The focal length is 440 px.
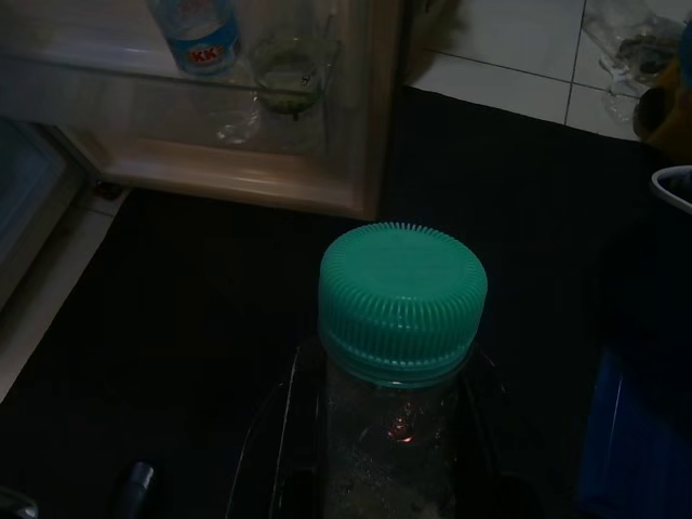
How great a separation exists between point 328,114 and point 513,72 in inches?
27.54

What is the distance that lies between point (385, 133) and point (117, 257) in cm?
55.7

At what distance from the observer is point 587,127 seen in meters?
0.88

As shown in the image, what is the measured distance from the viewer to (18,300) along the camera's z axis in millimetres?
750

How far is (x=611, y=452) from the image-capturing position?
65.4 cm

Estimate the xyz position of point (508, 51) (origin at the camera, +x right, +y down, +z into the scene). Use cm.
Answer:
(35.6, -44.0, 95.0)

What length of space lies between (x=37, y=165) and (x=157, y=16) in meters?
0.56

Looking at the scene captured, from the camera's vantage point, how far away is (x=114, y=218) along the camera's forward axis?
805 millimetres

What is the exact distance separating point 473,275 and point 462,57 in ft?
3.26

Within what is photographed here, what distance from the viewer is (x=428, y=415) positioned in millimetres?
75

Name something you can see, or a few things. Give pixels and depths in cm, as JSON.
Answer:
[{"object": "blue-labelled bottle", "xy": [195, 31], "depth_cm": 31.9}, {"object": "ribbed green cap", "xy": [403, 301], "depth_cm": 6.5}]

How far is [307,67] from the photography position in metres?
0.36

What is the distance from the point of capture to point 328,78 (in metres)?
0.37

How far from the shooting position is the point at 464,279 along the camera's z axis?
0.232ft

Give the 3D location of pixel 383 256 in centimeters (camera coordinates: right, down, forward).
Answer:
(0.6, 0.1, 7.4)

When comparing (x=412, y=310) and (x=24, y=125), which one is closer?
(x=412, y=310)

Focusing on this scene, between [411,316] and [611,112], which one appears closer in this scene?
[411,316]

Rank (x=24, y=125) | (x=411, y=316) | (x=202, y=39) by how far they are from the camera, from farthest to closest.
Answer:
(x=24, y=125), (x=202, y=39), (x=411, y=316)
